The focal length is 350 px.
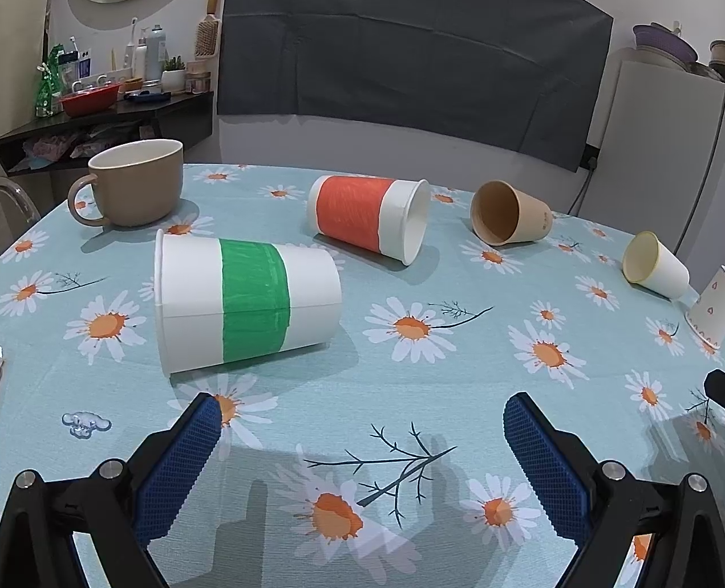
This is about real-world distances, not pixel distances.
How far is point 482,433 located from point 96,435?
198 millimetres

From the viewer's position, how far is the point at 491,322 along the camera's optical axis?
0.249 m

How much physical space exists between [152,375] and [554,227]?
1.733ft

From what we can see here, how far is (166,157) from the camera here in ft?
0.847

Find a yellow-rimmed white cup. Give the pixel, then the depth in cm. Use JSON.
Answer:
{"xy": [656, 267], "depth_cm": 32.0}

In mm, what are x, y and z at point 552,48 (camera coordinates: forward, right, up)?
(753, 576, 746)

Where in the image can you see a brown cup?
(510,213)

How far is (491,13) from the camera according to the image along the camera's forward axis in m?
0.705

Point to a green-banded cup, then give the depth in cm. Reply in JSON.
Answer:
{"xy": [245, 306], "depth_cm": 14.8}

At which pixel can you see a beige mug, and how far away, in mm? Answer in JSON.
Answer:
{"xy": [137, 183], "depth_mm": 249}

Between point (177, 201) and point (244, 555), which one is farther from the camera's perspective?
point (177, 201)

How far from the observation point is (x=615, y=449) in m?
0.162

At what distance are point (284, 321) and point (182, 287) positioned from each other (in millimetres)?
51

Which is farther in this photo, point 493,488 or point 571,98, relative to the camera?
point 571,98

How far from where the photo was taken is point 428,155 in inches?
38.34

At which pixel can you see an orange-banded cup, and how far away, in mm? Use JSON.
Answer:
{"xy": [371, 219], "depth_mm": 263}

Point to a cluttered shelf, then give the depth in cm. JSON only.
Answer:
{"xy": [100, 109], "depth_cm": 59.9}

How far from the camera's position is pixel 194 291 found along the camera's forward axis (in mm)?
134

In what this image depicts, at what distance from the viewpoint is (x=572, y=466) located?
2.57 inches

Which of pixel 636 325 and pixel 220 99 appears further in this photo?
pixel 220 99

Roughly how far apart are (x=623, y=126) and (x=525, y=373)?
3.741ft

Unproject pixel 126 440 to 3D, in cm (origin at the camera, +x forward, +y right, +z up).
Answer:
(12.8, -11.2, -6.9)

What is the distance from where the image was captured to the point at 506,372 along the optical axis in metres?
0.207
